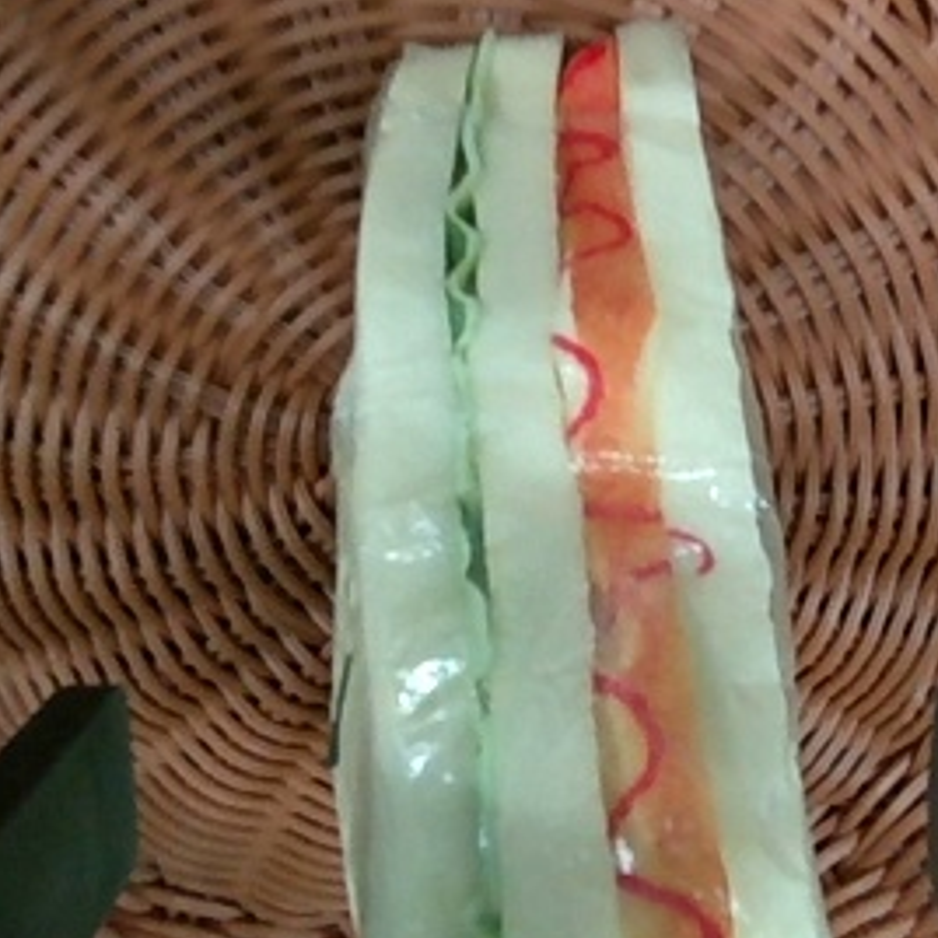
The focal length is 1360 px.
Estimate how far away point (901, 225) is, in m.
0.234
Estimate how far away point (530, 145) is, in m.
0.198
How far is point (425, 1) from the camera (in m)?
0.218
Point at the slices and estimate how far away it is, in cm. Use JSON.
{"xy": [565, 607], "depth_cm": 15.7}
